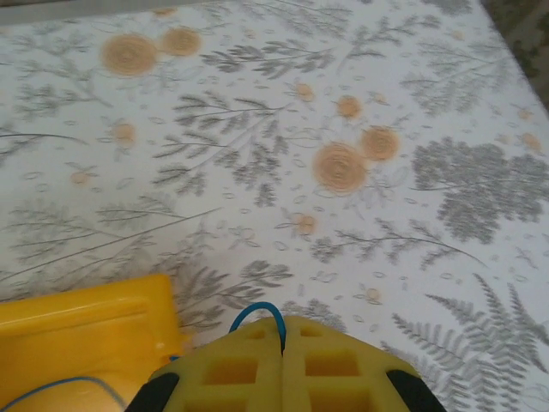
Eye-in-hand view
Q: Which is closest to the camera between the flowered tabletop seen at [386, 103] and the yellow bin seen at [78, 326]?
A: yellow bin
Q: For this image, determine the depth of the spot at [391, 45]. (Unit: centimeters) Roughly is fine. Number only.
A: 30
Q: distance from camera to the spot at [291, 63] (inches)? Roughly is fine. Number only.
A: 11
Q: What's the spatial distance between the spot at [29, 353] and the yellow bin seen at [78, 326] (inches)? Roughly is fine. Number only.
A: 1
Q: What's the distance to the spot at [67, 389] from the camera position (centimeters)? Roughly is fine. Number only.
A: 18
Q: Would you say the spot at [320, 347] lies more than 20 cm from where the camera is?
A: no
